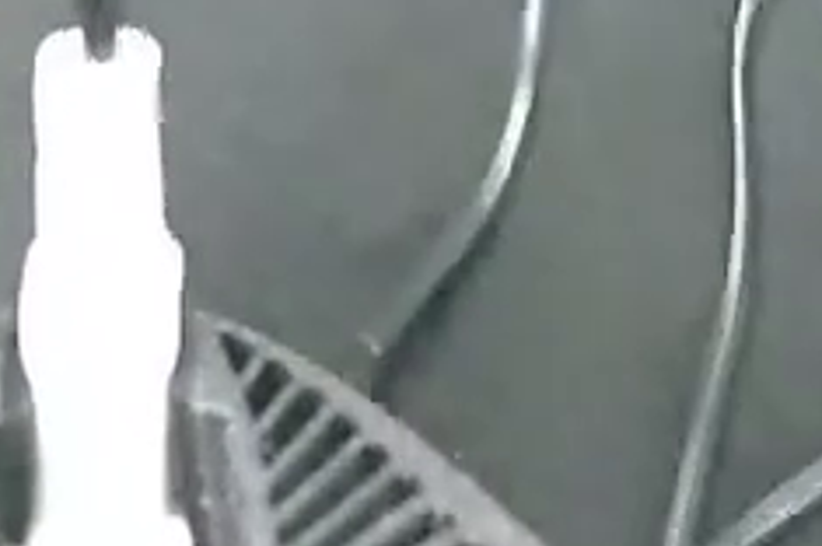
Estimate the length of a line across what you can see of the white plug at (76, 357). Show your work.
True size: about 1.3 cm
Edges: (19, 357), (180, 357)
Apparent size = 180 - 19 = 161 px
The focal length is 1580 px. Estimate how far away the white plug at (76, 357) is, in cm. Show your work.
Distance = focal length * true size / apparent size = 1580 * 1.3 / 161 = 12.8 cm
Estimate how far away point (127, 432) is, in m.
0.12
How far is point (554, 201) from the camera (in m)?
0.26
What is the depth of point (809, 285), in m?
0.26
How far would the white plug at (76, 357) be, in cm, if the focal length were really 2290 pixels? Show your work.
Distance = focal length * true size / apparent size = 2290 * 1.3 / 161 = 18.5 cm
